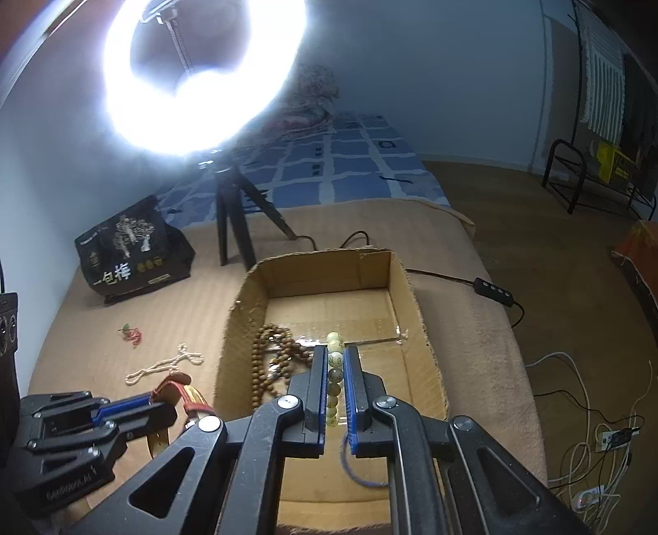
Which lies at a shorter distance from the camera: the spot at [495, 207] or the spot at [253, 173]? spot at [253, 173]
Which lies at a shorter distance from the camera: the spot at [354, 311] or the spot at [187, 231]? spot at [354, 311]
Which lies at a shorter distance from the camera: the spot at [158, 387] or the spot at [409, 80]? spot at [158, 387]
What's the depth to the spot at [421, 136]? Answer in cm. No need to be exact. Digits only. 129
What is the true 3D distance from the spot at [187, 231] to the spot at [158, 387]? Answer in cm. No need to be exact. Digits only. 46
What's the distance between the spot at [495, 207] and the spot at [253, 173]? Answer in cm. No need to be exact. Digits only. 109
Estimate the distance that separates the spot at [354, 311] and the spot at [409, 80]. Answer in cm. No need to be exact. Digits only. 146
